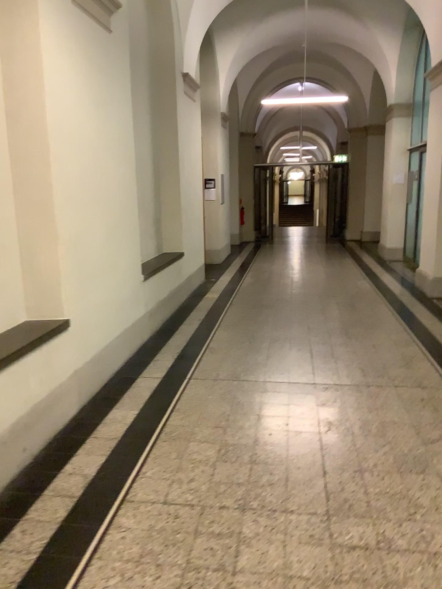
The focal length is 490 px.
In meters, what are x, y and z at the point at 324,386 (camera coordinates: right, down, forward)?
(0.82, 0.77, 3.83)

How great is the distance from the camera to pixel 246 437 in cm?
308

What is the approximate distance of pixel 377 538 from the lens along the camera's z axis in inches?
85.5

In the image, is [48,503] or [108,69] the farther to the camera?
[108,69]

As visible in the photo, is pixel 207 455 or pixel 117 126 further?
pixel 117 126

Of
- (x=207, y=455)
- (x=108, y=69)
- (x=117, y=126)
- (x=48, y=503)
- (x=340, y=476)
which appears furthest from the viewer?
(x=117, y=126)

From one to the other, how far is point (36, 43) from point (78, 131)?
635 mm

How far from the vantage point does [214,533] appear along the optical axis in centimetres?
221

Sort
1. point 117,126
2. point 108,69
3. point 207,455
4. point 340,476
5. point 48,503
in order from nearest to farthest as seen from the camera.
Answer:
1. point 48,503
2. point 340,476
3. point 207,455
4. point 108,69
5. point 117,126

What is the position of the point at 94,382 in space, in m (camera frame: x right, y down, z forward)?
(-0.99, 0.74, 3.85)

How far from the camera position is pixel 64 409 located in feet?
10.8

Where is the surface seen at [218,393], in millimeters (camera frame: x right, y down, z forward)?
(-10, 804, 3740)

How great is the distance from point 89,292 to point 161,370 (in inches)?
39.4

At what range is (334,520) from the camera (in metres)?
2.29

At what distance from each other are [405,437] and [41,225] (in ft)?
8.67

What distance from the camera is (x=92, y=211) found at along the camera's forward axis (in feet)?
12.2

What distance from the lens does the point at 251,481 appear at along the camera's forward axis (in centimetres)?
261

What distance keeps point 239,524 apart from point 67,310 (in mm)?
1783

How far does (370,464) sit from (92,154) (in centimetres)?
286

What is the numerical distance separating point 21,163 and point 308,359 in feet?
9.36

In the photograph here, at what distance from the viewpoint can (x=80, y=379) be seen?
140 inches

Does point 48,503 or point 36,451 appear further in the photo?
point 36,451

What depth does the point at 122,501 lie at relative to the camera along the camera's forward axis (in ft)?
8.05
